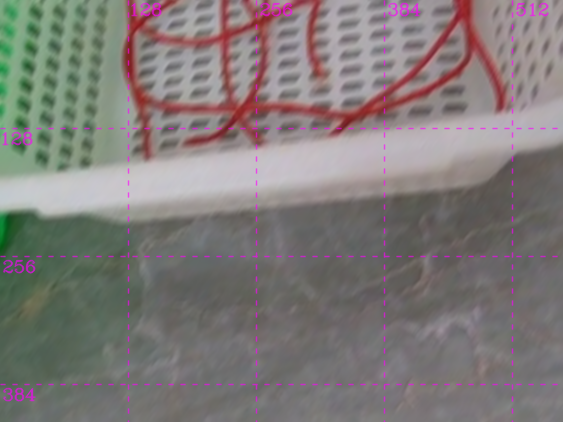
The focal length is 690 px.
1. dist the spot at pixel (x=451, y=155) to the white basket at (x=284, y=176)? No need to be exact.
5 centimetres
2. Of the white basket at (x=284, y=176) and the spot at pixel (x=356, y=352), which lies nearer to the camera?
The white basket at (x=284, y=176)
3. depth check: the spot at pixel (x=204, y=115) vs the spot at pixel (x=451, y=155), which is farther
The spot at pixel (x=204, y=115)
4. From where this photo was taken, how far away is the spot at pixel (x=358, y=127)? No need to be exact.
33 centimetres
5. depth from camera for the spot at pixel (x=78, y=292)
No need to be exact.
34 centimetres
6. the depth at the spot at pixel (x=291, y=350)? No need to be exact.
31 centimetres
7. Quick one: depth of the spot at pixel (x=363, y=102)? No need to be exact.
34 centimetres
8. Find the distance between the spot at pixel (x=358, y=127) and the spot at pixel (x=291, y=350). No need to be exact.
11 centimetres
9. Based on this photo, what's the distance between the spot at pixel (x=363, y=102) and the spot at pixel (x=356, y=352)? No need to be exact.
12 centimetres
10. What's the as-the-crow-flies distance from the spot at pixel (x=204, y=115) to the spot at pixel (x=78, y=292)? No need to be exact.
11 centimetres
